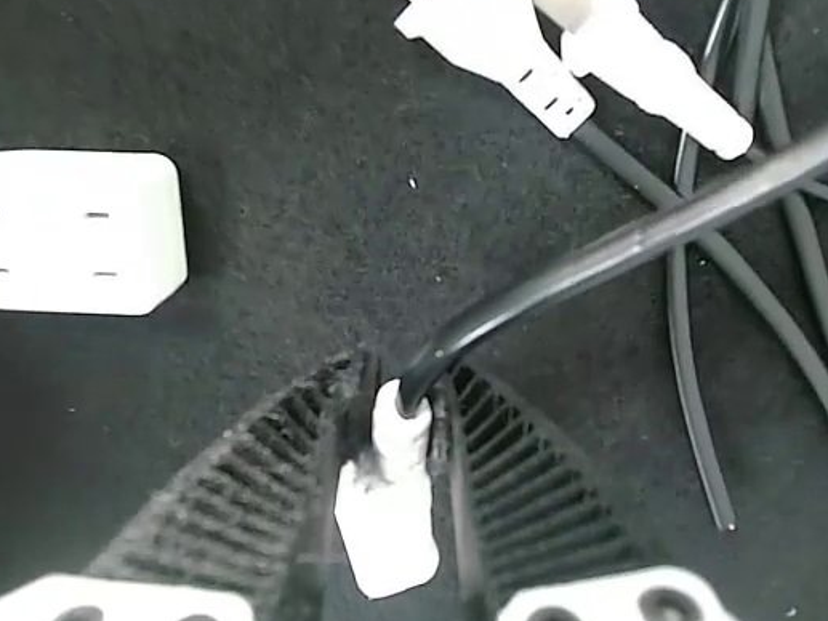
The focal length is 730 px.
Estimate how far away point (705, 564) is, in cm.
17.6
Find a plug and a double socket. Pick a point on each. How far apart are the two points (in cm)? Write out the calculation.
Plug: at (385, 516), depth: about 13.0 cm
Double socket: at (53, 232), depth: about 13.8 cm
Difference across the image: about 8.1 cm
Depth difference = 13.8 - 13.0 = 0.8 cm
Total distance = sqrt(difference across the image^2 + depth difference^2) = sqrt(8.1^2 + 0.8^2) = 8.1 cm
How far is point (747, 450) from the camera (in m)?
0.165
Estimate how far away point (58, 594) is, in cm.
7.7
